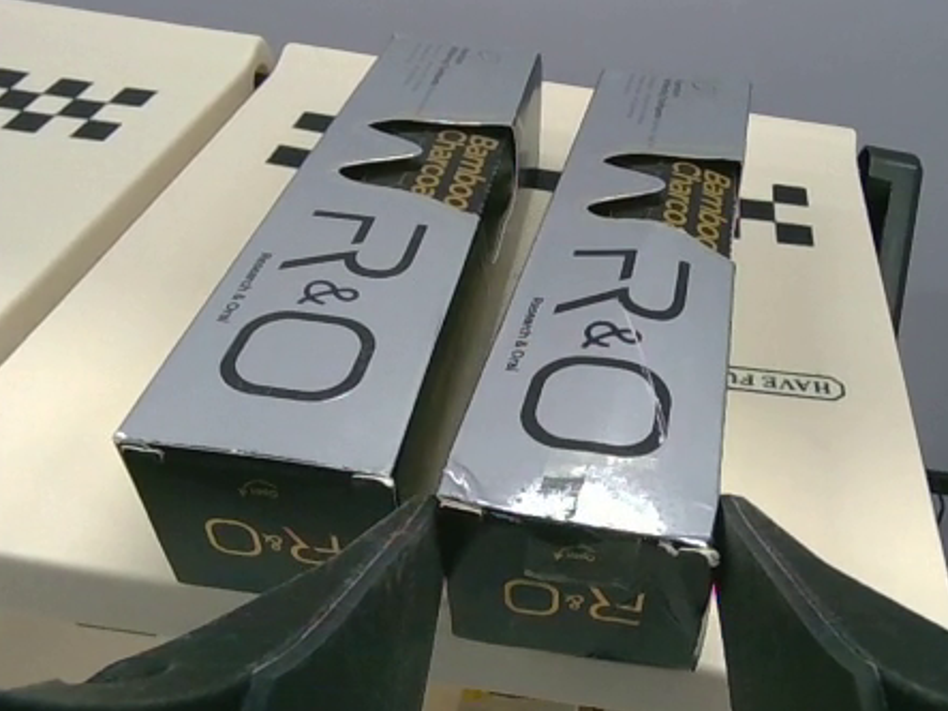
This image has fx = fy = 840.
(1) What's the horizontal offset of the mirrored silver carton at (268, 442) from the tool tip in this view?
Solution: left 52 millimeters
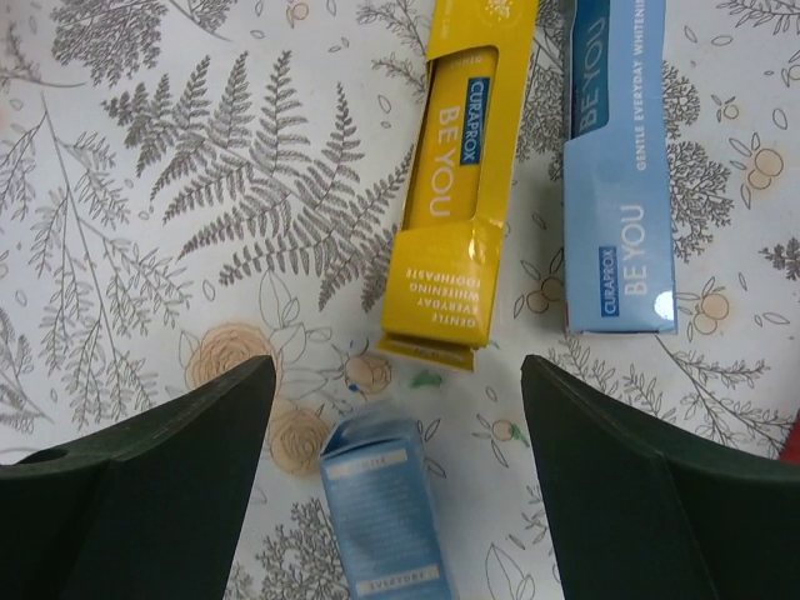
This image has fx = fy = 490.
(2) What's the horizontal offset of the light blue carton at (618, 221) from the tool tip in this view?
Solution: right 70 millimeters
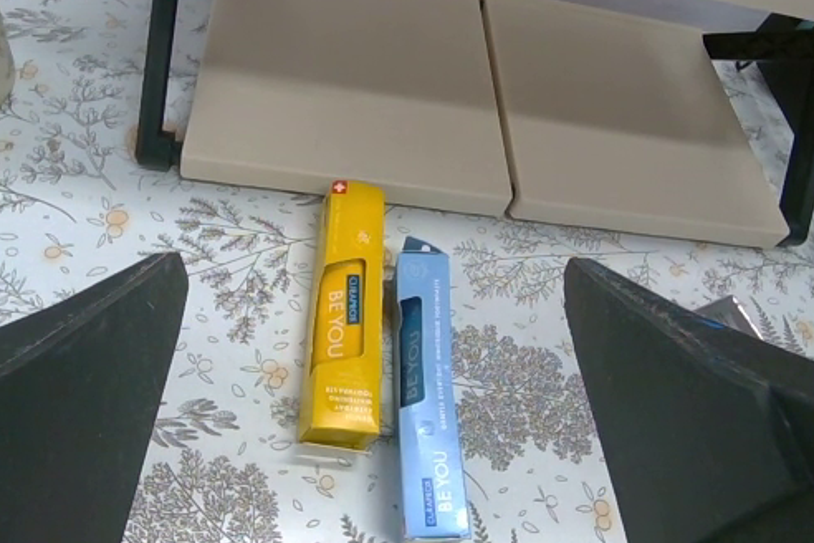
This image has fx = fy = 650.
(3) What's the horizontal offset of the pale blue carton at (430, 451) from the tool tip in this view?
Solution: right 28 millimeters
